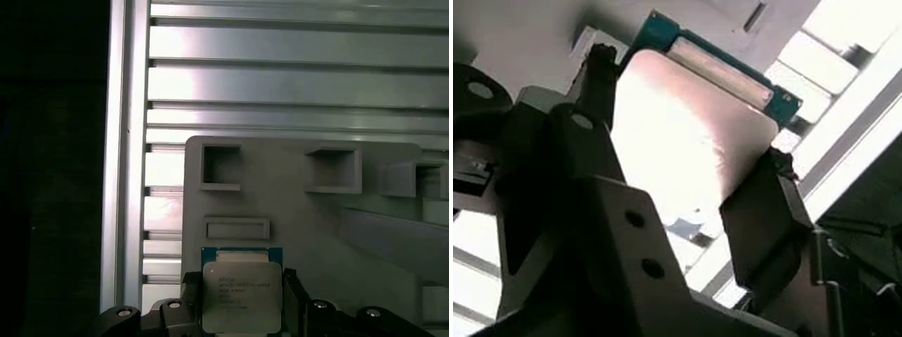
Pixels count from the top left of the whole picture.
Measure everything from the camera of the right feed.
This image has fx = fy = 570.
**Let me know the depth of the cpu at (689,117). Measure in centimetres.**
14.2 centimetres

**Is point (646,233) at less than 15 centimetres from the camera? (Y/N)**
Y

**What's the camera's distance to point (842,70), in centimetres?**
25.2 centimetres

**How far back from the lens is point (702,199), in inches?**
6.1 inches

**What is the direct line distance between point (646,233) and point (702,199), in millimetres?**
72 millimetres

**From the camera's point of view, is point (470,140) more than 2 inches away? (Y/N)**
Y

